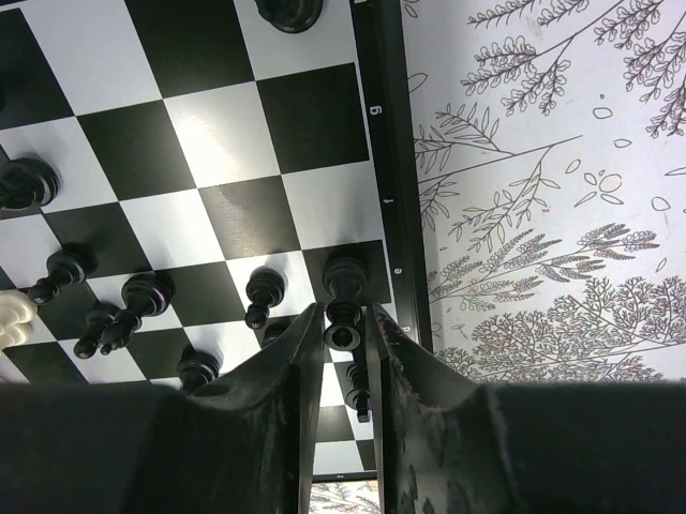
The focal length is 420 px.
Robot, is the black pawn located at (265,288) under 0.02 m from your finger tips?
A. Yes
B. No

B

